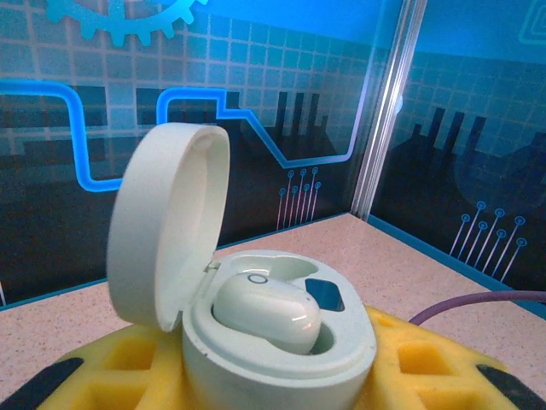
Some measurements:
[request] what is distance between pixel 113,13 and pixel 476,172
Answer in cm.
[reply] 70.3
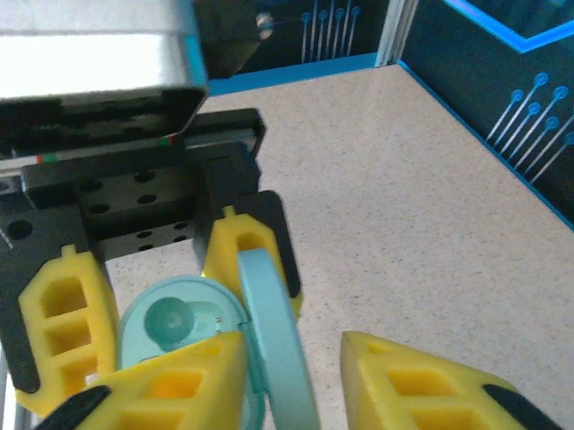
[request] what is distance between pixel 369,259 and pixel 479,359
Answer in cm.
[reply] 16.6
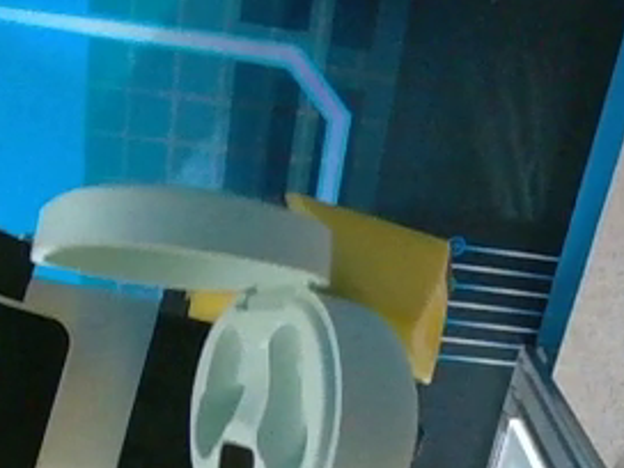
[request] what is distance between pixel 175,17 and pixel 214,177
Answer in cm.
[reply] 12.7
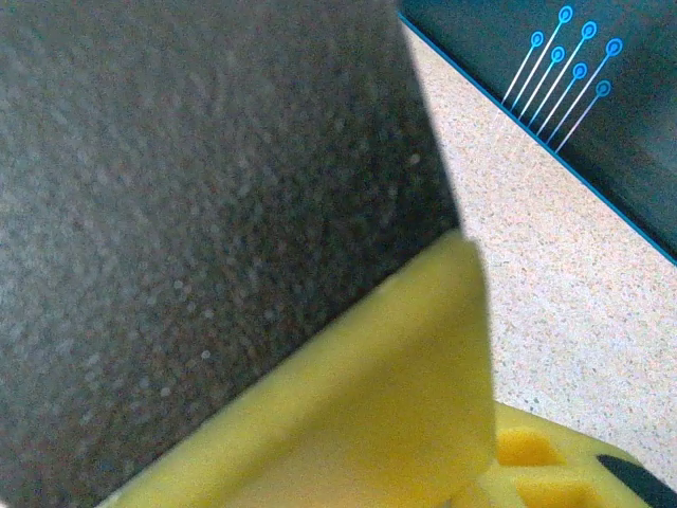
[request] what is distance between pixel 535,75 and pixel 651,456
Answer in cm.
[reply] 45.6
